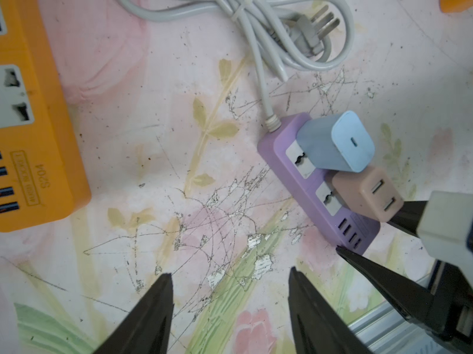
Prompt: Depth reading at the blue charger (inches)? Digits only.
Response: 5.8

Prompt: Move the end effector until it points at the blue charger — how far in each direction, sideways and vertical (inches)? Digits only. Use signs: + is left and up.
Response: -3.0, 1.5

Prompt: What's the depth to the purple power strip at x=328, y=221 (inches)? Digits only.
Response: 7.9

Prompt: How far do I shift left or right to line up with the orange power strip at x=13, y=122 (inches)? Digits only. Use signs: + is left.
Response: 5.4

Prompt: Check the wrist cam and decide if the hand goes up or down to aim at the orange power strip at x=13, y=122.
Response: up

Prompt: How far do I need to slide sideways to line up with the purple power strip at x=328, y=221 (inches)? Digits only. Use signs: + is left.
Response: -3.8

